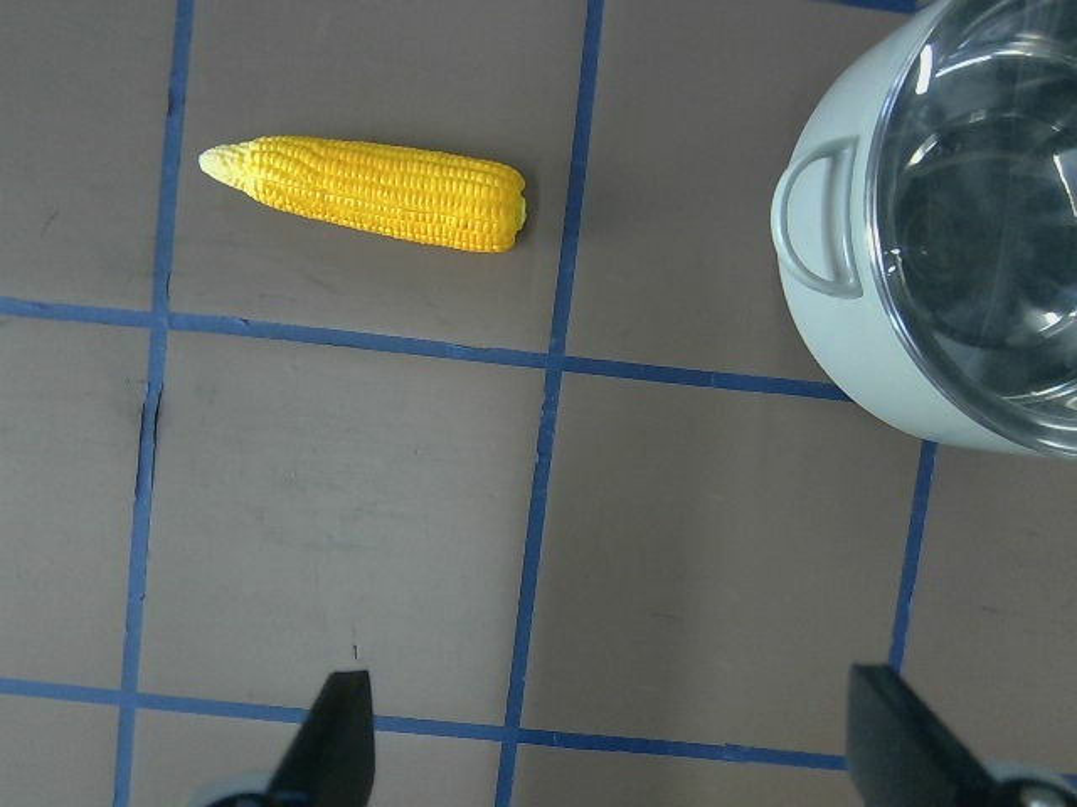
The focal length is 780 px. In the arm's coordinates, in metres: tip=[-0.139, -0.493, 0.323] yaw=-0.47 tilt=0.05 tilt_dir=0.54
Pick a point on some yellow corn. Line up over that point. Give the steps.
Yellow corn: at (397, 192)
Where the gripper would land: (549, 467)
Error right in the picture ≈ -0.083 m
Error up in the picture ≈ 0.159 m
Picture right, in the arm's axes = (cos(yaw), sin(yaw)) = (cos(-0.47), sin(-0.47)) = (0.892, -0.453)
Picture up, in the arm's axes = (-sin(yaw), cos(yaw)) = (0.453, 0.892)
Move = error right · picture right + error up · picture up = -0.083 · (0.892, -0.453) + 0.159 · (0.453, 0.892) = (-0.002, 0.179) m
Target = tip + move = (-0.139, -0.493) + (-0.002, 0.179) = (-0.141, -0.314) m
Distance to move = √((-0.002)² + 0.179²) = 0.179 m
Already lined up (within 0.02 m)? 0.179 ≥ 0.02, so no
